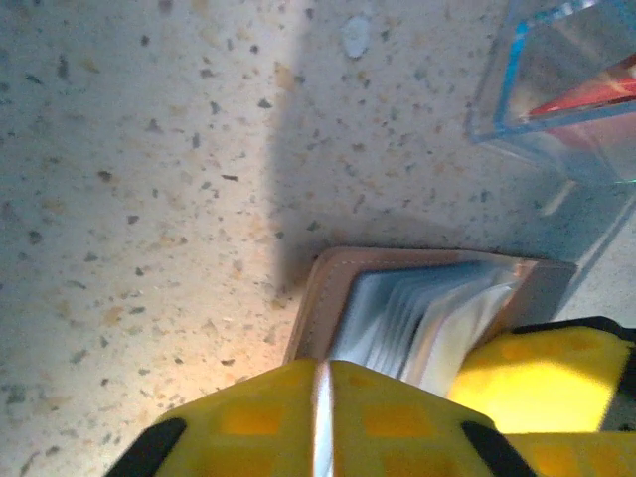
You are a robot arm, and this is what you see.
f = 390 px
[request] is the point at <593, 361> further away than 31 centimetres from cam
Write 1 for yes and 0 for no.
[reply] 0
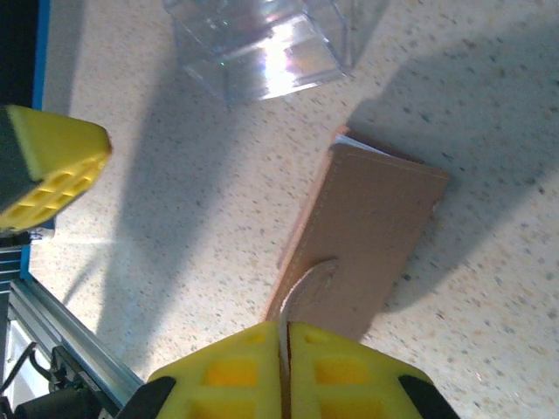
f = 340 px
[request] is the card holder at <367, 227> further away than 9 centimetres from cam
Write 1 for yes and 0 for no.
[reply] 1
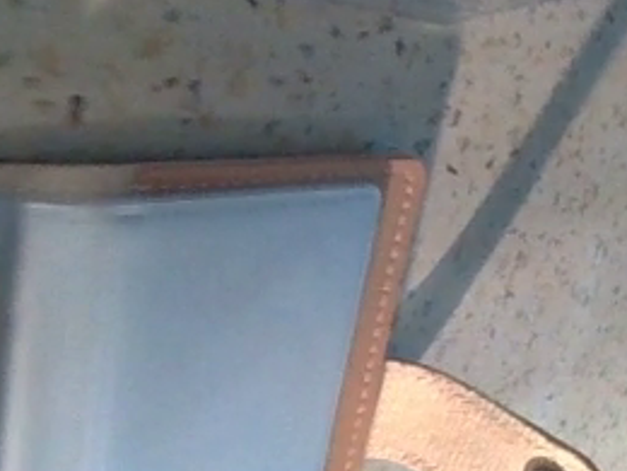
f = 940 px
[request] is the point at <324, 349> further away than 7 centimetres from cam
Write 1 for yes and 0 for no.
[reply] 1
